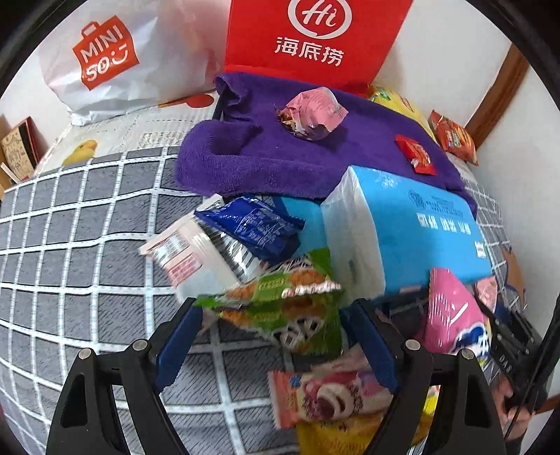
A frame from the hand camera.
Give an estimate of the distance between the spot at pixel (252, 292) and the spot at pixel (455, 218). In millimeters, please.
Close to 165 millimeters.
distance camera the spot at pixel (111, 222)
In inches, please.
I'd estimate 5.2 inches.
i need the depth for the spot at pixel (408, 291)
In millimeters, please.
It's about 99 millimeters away.
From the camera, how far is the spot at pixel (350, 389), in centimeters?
About 8.5 centimeters.
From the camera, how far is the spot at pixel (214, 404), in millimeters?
97 millimeters from the camera.
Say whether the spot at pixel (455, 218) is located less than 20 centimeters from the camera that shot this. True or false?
True.
